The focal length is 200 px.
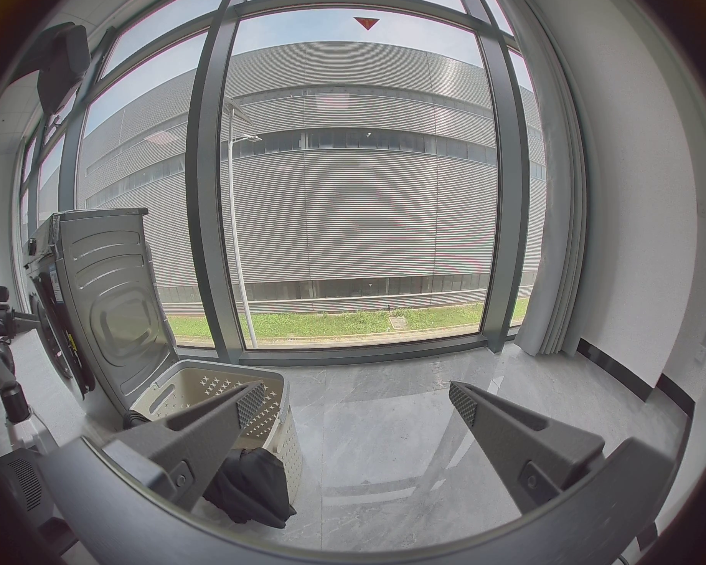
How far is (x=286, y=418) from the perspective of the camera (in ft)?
1.246

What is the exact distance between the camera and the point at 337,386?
0.827m

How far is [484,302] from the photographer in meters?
1.046

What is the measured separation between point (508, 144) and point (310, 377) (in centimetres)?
152.0

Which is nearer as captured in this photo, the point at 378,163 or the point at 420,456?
the point at 420,456

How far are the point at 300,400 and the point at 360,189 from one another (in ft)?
3.064

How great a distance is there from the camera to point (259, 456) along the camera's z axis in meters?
0.235

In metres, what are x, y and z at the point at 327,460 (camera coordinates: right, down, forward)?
(-0.081, 0.561, 0.493)

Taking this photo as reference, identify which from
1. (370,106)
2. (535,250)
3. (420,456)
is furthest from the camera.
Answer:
(535,250)

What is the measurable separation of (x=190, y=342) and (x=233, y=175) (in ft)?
3.167

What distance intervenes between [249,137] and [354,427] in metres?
1.250

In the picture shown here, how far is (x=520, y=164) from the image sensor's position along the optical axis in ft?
2.251

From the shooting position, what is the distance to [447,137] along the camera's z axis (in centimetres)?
76.7

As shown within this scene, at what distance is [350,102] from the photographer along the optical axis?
688mm

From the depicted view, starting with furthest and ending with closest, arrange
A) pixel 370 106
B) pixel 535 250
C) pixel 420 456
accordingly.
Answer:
pixel 535 250 → pixel 370 106 → pixel 420 456

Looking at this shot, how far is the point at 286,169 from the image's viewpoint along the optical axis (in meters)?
0.758

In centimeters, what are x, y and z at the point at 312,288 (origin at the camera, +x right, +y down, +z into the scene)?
(-19.2, 2.9, 92.7)

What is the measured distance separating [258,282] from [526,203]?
1345mm

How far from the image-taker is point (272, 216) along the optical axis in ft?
2.667

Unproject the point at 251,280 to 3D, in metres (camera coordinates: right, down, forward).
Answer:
(-0.484, -0.008, 0.888)

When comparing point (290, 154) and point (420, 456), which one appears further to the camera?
point (290, 154)

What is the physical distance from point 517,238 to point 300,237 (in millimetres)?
1034

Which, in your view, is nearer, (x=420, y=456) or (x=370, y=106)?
(x=420, y=456)
